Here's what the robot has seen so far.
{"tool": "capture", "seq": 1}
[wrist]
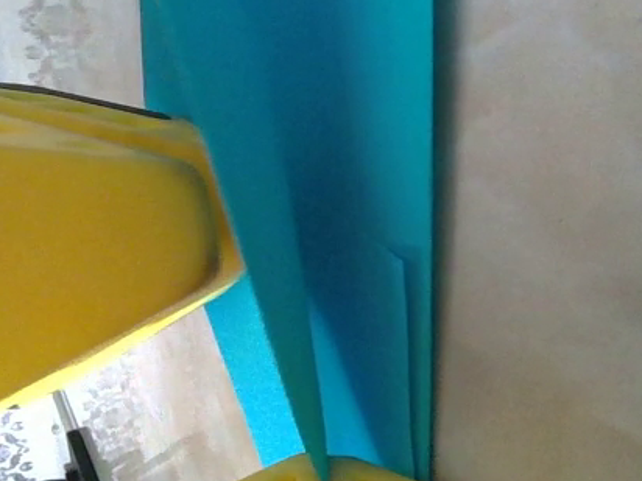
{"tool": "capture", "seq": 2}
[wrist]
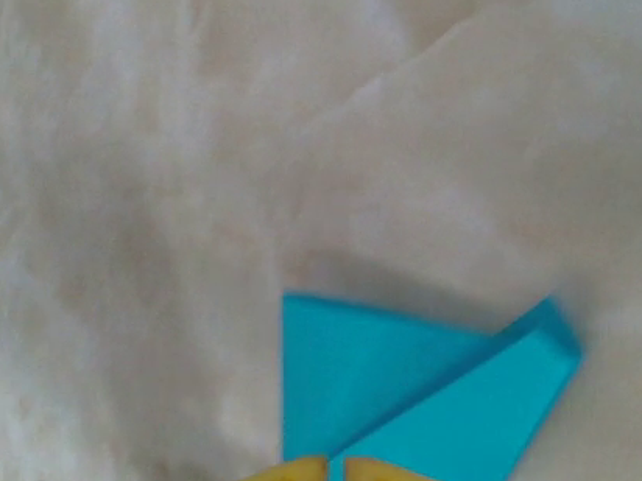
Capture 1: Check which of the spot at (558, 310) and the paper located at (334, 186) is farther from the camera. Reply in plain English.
Probably the paper located at (334, 186).
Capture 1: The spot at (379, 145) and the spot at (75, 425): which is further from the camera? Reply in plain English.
My answer is the spot at (75, 425).
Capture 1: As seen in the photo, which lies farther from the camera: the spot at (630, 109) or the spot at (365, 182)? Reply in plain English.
The spot at (365, 182), I'd say.
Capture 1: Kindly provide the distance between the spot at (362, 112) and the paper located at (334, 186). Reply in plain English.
Approximately 1.2 cm.
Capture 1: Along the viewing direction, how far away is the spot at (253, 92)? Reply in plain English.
I'd say 8.7 cm.
